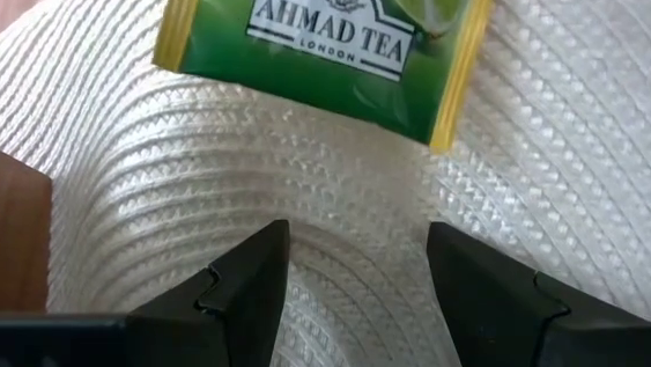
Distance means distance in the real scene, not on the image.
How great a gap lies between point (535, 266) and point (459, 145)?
32mm

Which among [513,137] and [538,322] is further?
[513,137]

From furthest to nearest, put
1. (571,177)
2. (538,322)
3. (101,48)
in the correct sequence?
(101,48)
(571,177)
(538,322)

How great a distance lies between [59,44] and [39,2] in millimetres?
20

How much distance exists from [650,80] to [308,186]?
90mm

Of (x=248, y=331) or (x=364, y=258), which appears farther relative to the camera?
(x=364, y=258)

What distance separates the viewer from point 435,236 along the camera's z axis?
0.094 meters

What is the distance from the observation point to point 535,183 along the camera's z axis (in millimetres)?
84

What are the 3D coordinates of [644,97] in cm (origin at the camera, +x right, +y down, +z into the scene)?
(7.8, -2.1, 8.9)

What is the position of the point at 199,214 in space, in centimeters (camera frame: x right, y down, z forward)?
(-3.1, 0.8, 9.4)

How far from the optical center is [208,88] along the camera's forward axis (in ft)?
0.316

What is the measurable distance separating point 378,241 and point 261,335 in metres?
0.033

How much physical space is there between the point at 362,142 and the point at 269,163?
0.024m

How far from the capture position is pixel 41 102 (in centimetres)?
10.8

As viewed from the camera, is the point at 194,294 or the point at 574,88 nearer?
the point at 194,294

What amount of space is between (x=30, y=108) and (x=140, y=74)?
3.5cm

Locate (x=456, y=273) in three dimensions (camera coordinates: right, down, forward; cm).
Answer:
(3.0, 2.1, 8.7)

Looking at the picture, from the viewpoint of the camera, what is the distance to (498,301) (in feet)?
0.236

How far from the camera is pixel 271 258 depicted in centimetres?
8.3

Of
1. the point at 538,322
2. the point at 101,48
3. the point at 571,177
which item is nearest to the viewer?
the point at 538,322

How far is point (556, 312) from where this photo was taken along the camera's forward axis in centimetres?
6.0

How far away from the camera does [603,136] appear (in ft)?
0.278

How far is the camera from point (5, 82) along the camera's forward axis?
11.0 cm
